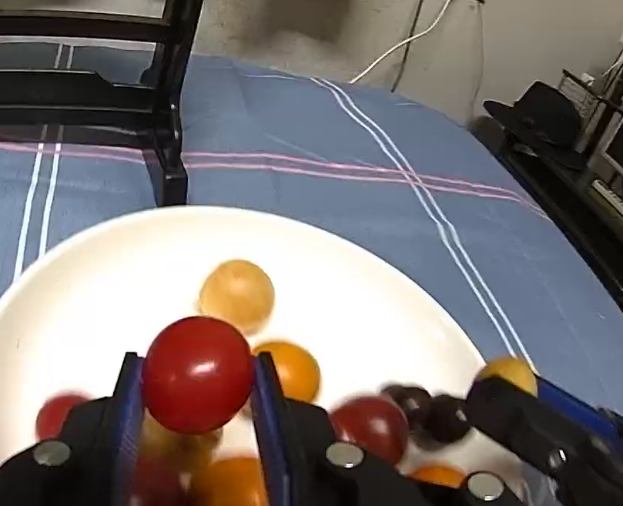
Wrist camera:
depth at the red tomato near (196, 372) (inches): 4.1
range to the point at (163, 25) (inches): 11.0
the point at (7, 8) observed depth (inches): 27.5
line length the point at (60, 18) to the red tomato near (196, 372) (inches): 10.3
larger camera distance the point at (283, 443) or the point at (335, 242): point at (335, 242)
